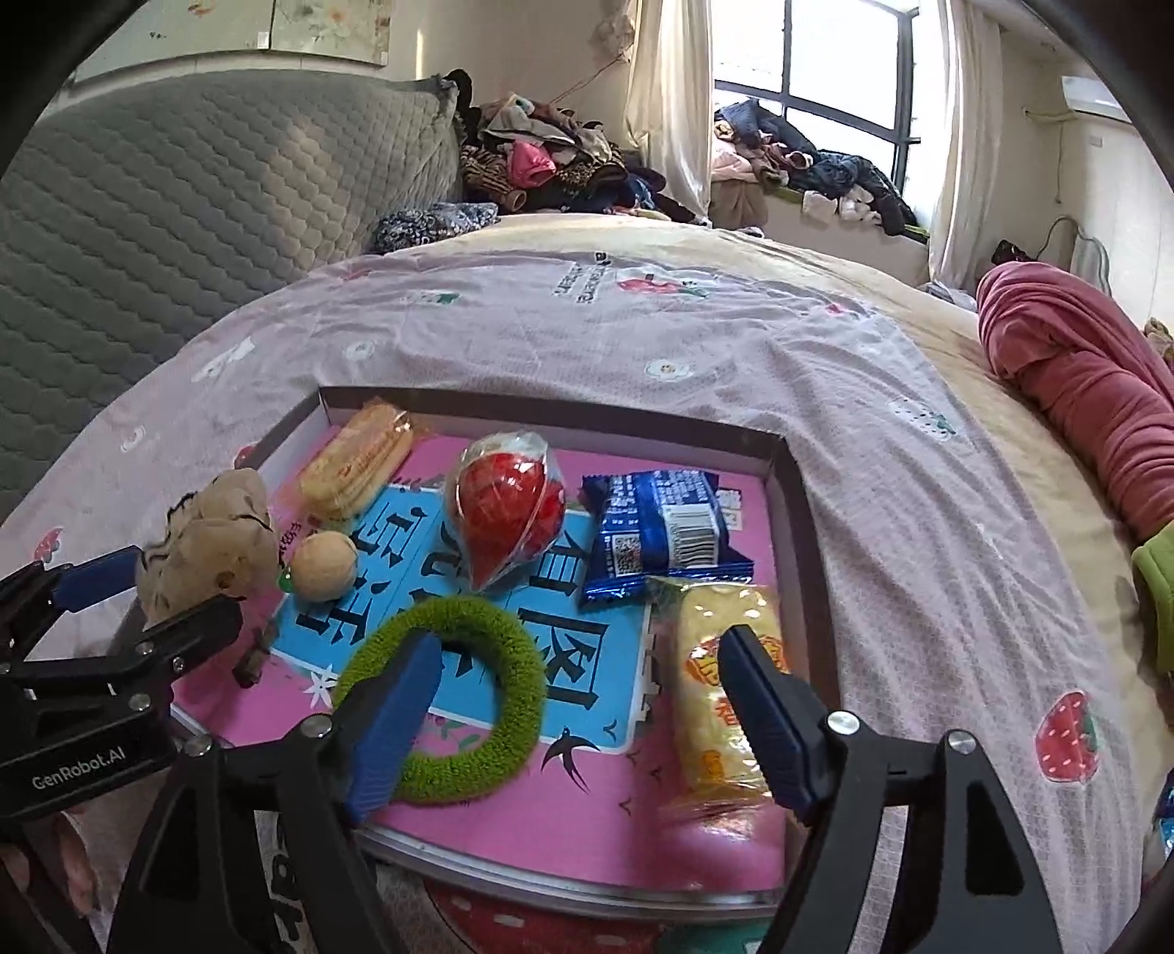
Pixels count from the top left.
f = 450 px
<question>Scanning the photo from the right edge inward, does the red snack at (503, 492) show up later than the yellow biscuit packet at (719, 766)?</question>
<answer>yes</answer>
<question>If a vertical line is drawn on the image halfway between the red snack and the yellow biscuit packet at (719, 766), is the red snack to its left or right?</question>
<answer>left</answer>
